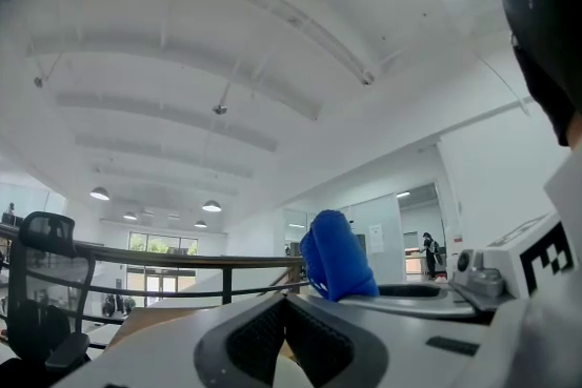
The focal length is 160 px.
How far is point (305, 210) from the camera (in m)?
4.742
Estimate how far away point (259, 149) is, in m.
3.738
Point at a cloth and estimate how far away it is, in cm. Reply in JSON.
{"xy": [337, 258], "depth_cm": 12.4}
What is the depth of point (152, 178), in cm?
403.4
